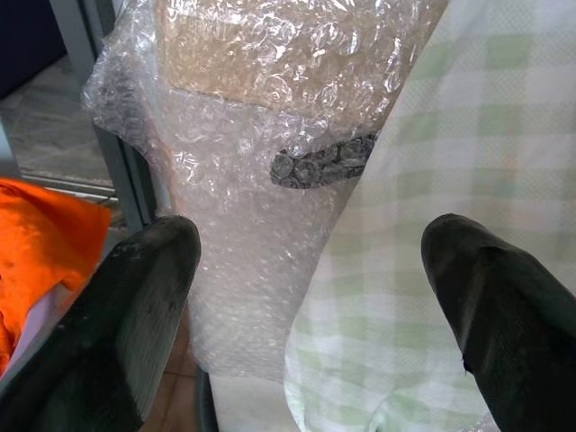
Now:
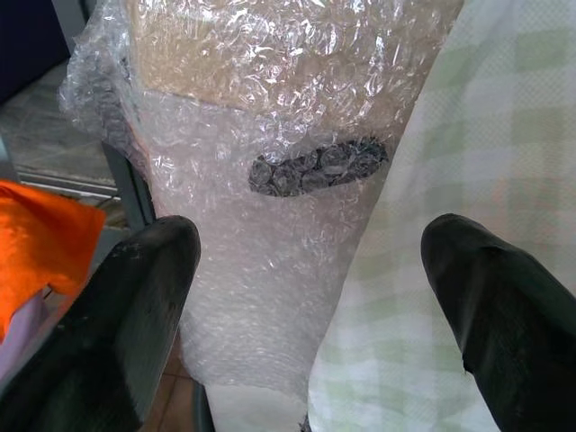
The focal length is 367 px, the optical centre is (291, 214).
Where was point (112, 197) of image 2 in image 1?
[108, 198]
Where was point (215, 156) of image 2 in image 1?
[237, 150]
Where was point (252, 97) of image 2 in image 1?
[276, 95]
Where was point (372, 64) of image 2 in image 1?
[390, 63]
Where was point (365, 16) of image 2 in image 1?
[385, 19]
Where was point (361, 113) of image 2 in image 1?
[379, 109]
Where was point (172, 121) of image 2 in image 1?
[196, 118]
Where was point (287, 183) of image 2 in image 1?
[308, 175]
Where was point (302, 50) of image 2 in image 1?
[325, 51]
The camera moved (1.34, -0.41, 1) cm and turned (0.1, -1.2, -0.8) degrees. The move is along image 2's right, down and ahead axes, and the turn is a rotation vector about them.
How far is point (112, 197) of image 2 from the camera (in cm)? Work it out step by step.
In image 1: (108, 198)
Lens distortion: small
Without the rotation = (108, 198) rotated by (-0.1, 1.2, 0.8) degrees = (118, 196)
Shift in x = 118 - 112 = 6 px, too small to triangulate
Depth by eye: about 102.8 cm
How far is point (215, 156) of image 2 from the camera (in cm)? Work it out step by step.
In image 1: (237, 150)
Lens distortion: small
Without the rotation = (237, 150) rotated by (-0.1, 1.2, 0.8) degrees = (246, 150)
Shift in x = 246 - 215 = 31 px
Pixels from centre = 246 - 291 = -45 px
Depth = (focal length * move right - pixels from centre * move ahead) / shift = (367 * 1.34 - (-45) * 1) / 31 = (491.78 - (-45)) / 31 = 536.78 / 31 = 17.3 cm
